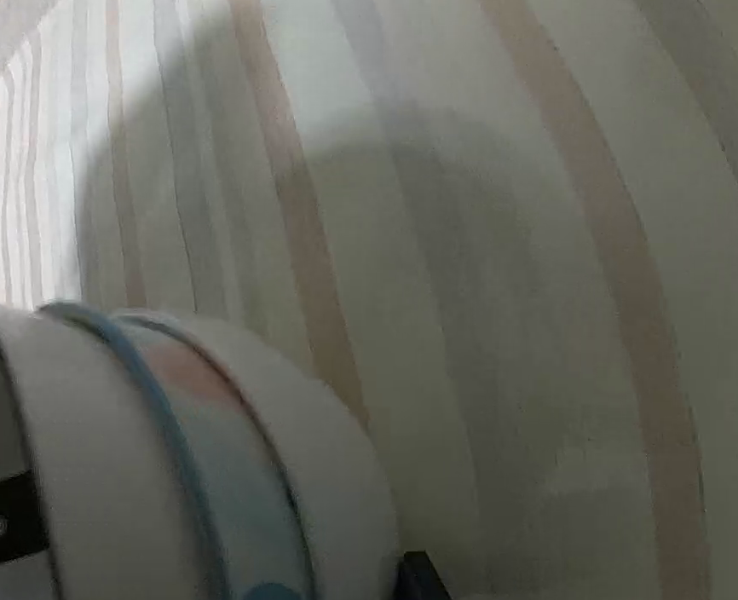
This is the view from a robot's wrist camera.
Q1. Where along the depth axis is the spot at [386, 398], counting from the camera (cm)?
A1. Approx. 12.1 cm

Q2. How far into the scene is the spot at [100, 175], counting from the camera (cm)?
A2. Approx. 20.0 cm

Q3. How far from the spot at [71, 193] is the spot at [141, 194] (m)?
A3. Approx. 0.063 m

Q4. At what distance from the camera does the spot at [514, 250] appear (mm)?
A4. Approx. 109 mm

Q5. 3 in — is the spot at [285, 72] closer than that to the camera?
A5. No

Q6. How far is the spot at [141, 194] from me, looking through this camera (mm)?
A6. Approx. 181 mm

